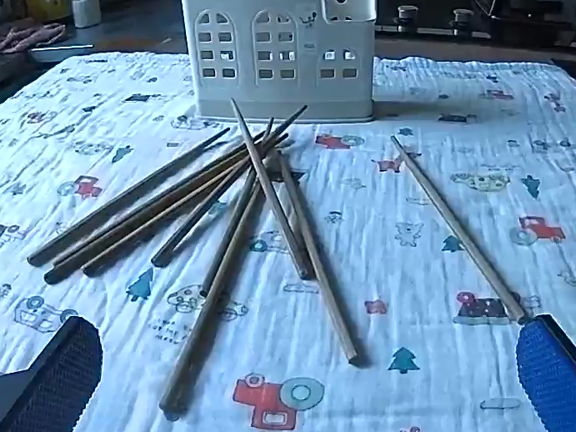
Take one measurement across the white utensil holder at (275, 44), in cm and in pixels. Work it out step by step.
True span ~ 18.9 cm
Opposite edges: (188, 47), (373, 47)
Span in the image = 373 - 188 = 185 px
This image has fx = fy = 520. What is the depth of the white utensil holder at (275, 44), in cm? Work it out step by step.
Depth = focal length * true span / span in the image = 520 * 18.9 / 185 = 53.1 cm
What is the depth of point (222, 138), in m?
0.507
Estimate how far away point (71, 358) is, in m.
0.092
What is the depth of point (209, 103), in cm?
54.3
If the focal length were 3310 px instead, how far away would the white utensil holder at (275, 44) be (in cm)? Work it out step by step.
Depth = focal length * true span / span in the image = 3310 * 18.9 / 185 = 338.2 cm
